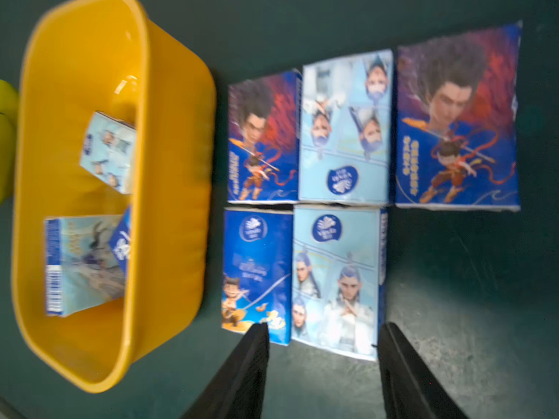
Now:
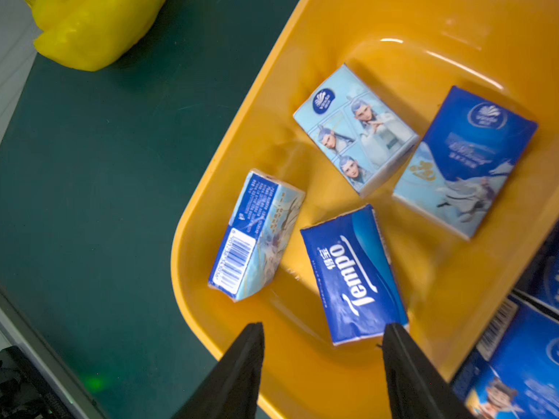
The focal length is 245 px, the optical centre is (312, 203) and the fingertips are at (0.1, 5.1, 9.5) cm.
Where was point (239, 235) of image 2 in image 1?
[53, 268]
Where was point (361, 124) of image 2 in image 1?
[107, 146]
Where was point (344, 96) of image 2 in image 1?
[96, 133]
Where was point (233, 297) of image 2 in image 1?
[61, 314]
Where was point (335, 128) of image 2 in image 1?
[97, 158]
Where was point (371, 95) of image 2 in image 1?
[111, 122]
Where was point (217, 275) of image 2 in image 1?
[49, 304]
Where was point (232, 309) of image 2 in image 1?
[77, 325]
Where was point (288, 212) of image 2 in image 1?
[95, 234]
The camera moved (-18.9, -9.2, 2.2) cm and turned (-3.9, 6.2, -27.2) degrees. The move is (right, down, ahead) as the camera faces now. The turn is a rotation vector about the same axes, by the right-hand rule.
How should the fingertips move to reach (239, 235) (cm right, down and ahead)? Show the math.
In image 1: (53, 268)
Lens distortion: small
Without the rotation = (53, 268) rotated by (3.9, -6.2, 27.2) degrees = (-8, 110)
Shift in x = -8 − 239 = -247 px
Pixels from centre = -8 − 312 = -320 px
Depth = (focal length × move right − pixels from centre × move ahead) ÷ shift = (245 × (-18.9) − (-320) × 2.2) ÷ (-247) = (-4630.5 − (-704)) ÷ (-247) = -3926.5 ÷ (-247) = 15.9 cm
Right of the camera ≈ -4.8 cm
Down from the camera ≈ 1.9 cm
From the fingertips = (right, down, depth) − fingertips = (-4.8, 1.9, 15.9) − (0.1, 5.1, 9.5) = (-4.9, -3.2, 6.4) cm
Between the fingers? no
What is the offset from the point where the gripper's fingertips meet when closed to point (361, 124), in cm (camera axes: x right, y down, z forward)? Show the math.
In image 1: (107, 146)
Lens distortion: small
Without the rotation = (107, 146) rotated by (3.9, -6.2, 27.2) degrees = (112, 15)
Shift in x = 112 − 361 = -249 px
Pixels from centre = 112 − 312 = -200 px
Depth = (focal length × move right − pixels from centre × move ahead) ÷ shift = (245 × (-18.9) − (-200) × 2.2) ÷ (-249) = (-4630.5 − (-440)) ÷ (-249) = -4190.5 ÷ (-249) = 16.8 cm
Right of the camera ≈ 3.3 cm
Down from the camera ≈ -5.1 cm
From the fingertips = (right, down, depth) − fingertips = (3.3, -5.1, 16.8) − (0.1, 5.1, 9.5) = (3.2, -10.2, 7.3) cm
Between the fingers? no
